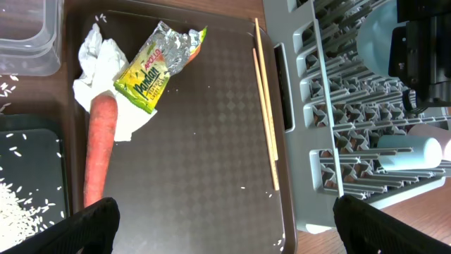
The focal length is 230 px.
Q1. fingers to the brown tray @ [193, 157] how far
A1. The brown tray @ [193, 157] is 0.23 m away.

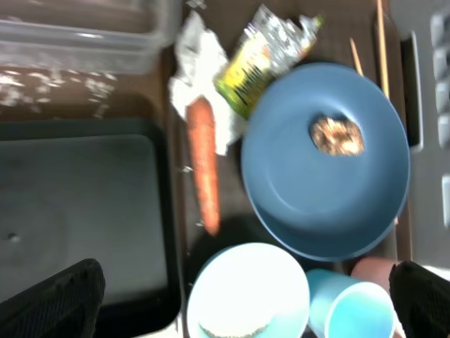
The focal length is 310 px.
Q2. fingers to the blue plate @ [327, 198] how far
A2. The blue plate @ [327, 198] is 0.28 m away.

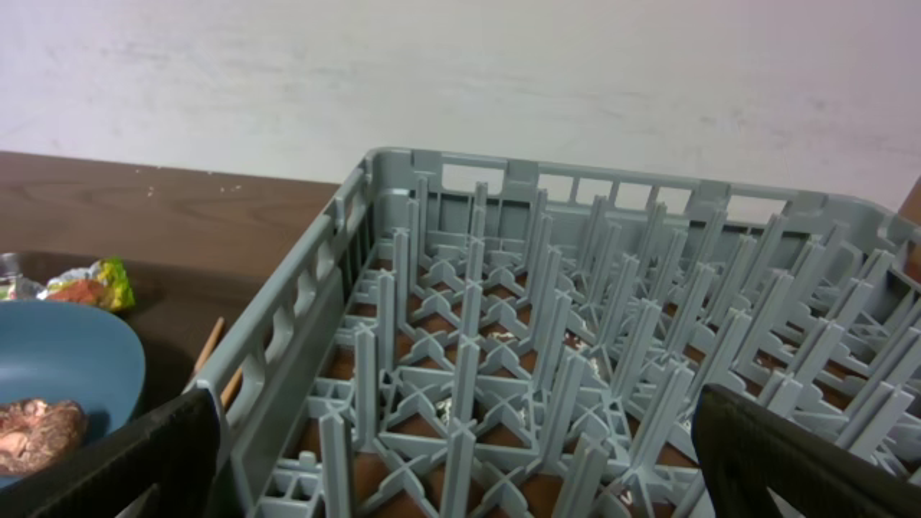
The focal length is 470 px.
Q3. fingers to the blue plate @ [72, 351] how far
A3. The blue plate @ [72, 351] is 0.31 m away.

